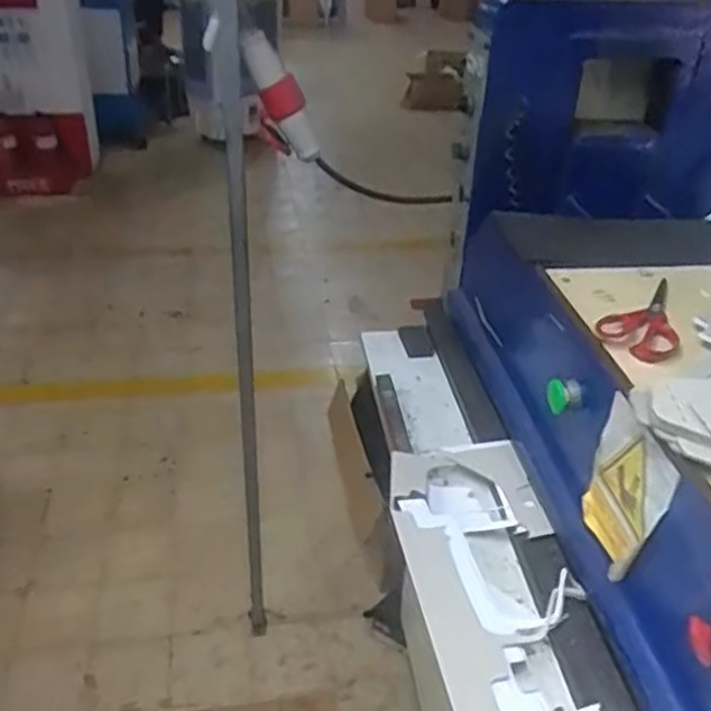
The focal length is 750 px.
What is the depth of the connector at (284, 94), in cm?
125.7
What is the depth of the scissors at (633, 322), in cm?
86.5
